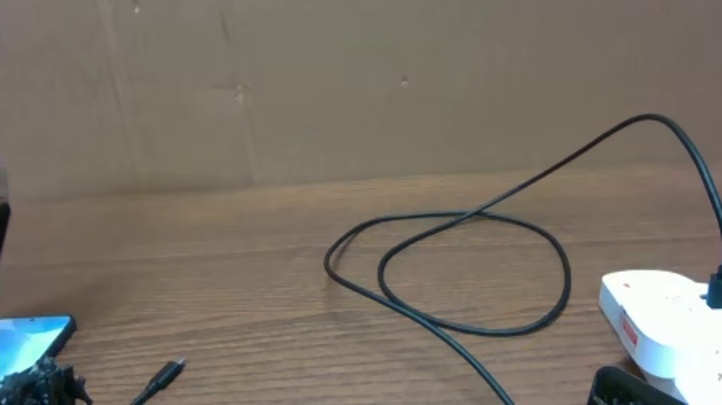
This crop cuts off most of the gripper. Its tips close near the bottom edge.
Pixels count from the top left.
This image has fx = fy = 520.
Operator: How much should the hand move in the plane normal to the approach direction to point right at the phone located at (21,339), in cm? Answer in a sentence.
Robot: To line the gripper up with the phone located at (21,339) in its own frame, it should move 24.7 centimeters to the left and 19.5 centimeters down.
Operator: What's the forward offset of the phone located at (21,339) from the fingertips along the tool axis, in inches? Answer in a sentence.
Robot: Depth-wise, along the approach, the phone located at (21,339) lies in front of the fingers by 9.8 inches.
